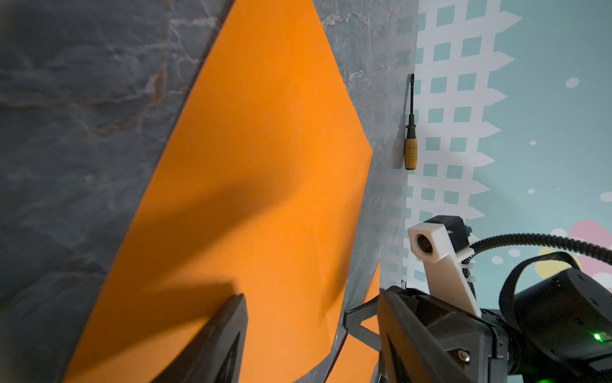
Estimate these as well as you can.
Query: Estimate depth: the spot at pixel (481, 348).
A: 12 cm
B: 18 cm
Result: B
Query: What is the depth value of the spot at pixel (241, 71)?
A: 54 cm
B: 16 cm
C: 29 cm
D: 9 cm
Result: D
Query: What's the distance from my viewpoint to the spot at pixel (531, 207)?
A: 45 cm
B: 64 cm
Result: A
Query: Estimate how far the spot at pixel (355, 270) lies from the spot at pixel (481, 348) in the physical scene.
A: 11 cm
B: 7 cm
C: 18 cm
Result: A
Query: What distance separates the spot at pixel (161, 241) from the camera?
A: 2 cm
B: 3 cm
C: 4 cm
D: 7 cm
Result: D
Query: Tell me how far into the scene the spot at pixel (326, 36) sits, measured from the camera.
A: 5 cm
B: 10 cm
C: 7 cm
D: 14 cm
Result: D
